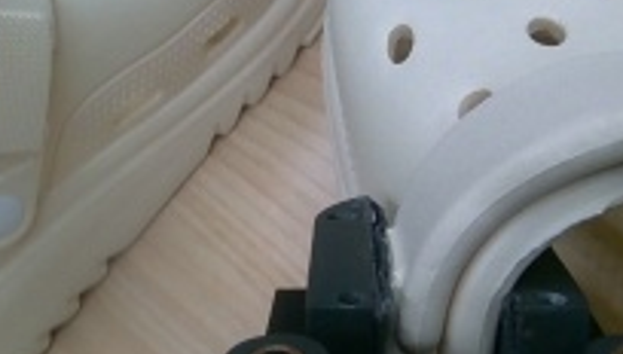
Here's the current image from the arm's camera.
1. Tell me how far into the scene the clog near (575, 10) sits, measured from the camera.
12.3 cm
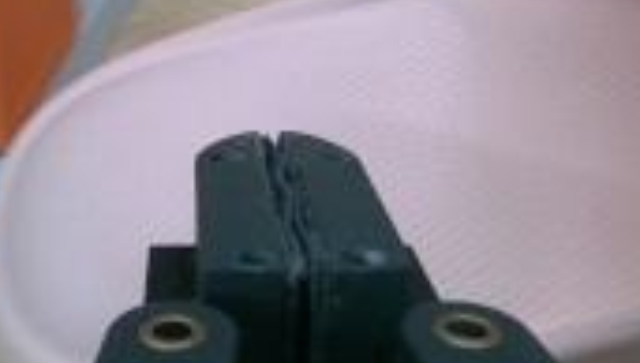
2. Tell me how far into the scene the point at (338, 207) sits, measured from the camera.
9.0 cm
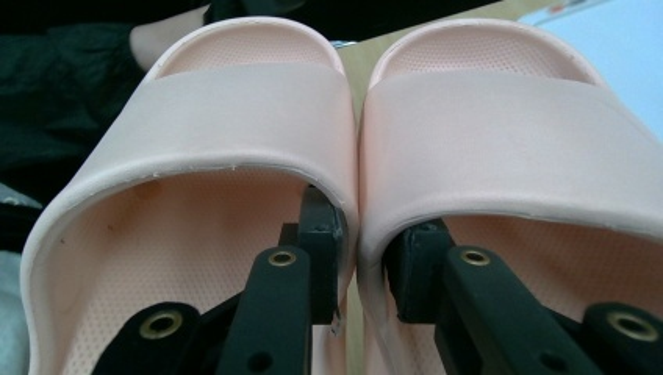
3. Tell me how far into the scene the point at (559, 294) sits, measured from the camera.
14.0 cm
